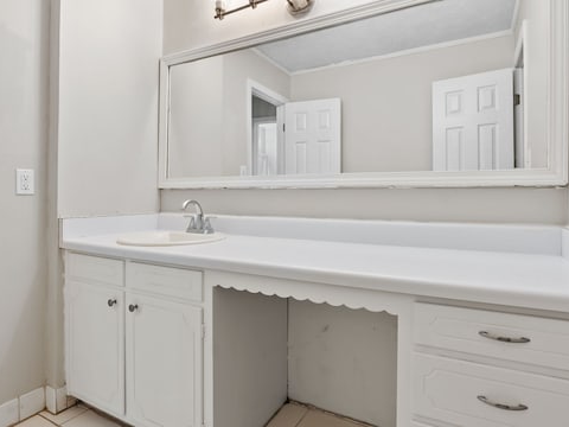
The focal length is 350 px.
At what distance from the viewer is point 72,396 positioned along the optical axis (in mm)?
1562

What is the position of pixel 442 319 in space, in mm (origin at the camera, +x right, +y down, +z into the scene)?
(358, 240, 768)

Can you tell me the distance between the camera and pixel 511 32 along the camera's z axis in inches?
47.1

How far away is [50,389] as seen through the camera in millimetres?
1552

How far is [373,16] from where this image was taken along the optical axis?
1.42 m

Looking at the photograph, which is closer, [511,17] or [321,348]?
[511,17]

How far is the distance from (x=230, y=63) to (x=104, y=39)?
23.6 inches

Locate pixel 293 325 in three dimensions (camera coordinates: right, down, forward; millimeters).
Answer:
(43, 520, 1604)

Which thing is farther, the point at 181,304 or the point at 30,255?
the point at 30,255

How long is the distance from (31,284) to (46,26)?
1.12 meters

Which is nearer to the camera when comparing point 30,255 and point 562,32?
point 562,32

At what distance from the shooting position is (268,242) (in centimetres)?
145

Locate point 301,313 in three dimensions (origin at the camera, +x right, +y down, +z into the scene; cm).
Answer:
(8, 46, 158)

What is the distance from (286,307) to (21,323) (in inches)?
44.3

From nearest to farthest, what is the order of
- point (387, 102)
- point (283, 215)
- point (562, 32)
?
point (562, 32) → point (387, 102) → point (283, 215)

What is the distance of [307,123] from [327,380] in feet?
3.78

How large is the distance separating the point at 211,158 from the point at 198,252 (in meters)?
0.81

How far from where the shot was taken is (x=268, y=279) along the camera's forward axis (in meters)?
1.02

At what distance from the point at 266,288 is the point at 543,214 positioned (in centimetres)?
97

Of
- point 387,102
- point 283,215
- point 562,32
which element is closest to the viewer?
point 562,32

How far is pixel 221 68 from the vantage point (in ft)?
6.05

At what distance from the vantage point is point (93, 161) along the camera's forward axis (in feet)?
5.48

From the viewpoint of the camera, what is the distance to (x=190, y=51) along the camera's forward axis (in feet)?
6.25
